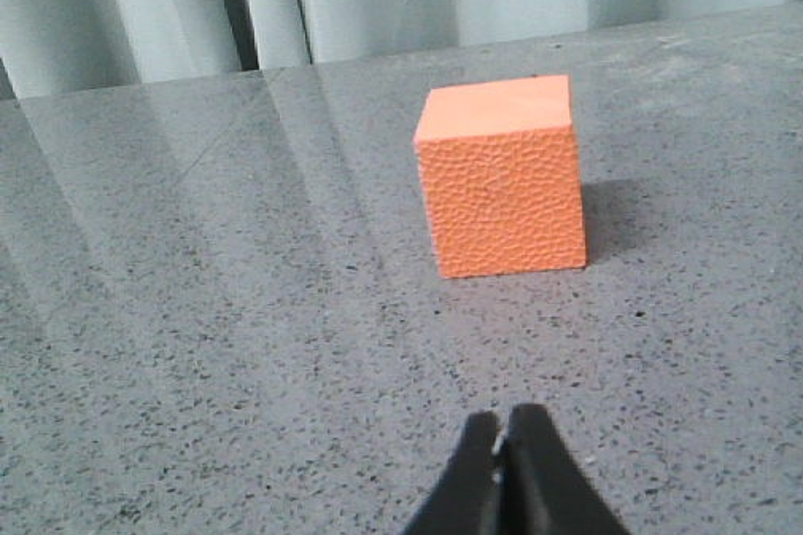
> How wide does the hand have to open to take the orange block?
My estimate is 5.8 cm.
